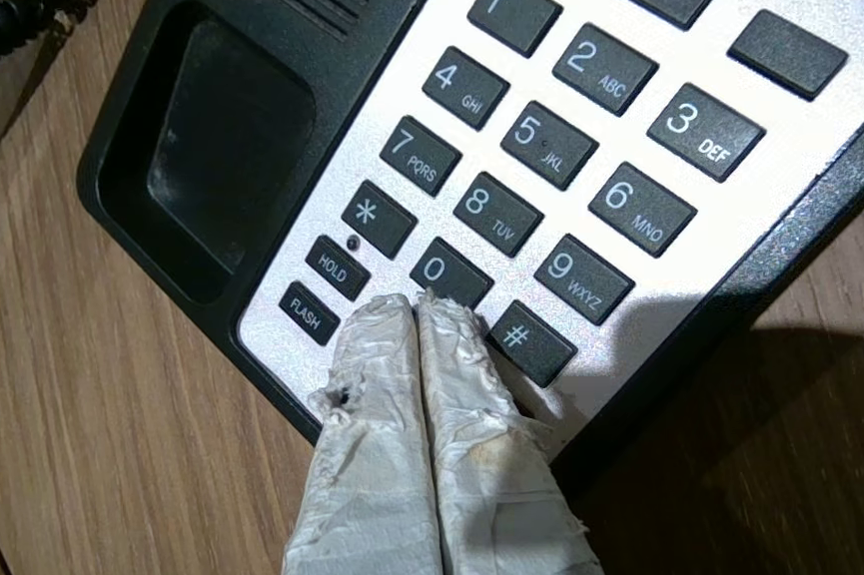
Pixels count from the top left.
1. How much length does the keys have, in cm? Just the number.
1.6
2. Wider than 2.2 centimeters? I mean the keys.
no
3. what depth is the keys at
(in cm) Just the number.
12.6
